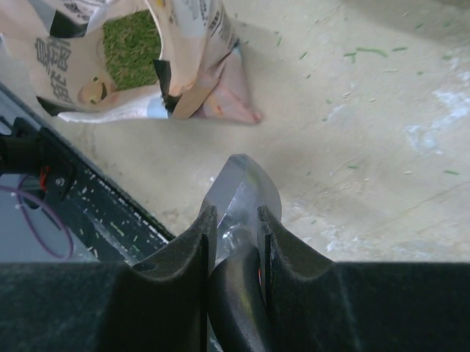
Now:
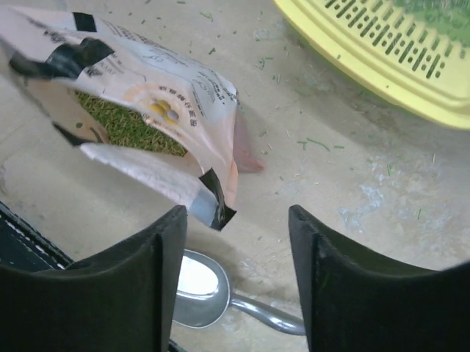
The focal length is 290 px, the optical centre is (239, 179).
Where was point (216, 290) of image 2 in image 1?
hidden
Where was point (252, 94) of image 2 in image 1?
[287, 15]
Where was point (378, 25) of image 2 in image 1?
out of view
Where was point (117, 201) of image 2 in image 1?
[172, 152]
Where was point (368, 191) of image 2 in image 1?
[447, 97]
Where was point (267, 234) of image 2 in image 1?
[317, 167]
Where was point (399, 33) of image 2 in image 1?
out of view
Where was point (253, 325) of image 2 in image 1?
hidden
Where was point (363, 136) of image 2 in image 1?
[435, 26]
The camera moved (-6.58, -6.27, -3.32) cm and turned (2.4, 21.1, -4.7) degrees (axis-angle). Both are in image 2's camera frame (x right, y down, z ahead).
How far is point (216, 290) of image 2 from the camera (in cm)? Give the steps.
In image 1: hidden, so can't triangulate
Estimated depth ≈ 34.8 cm
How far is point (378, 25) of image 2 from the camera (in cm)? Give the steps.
In image 1: out of view, so can't triangulate
Estimated depth ≈ 25.0 cm
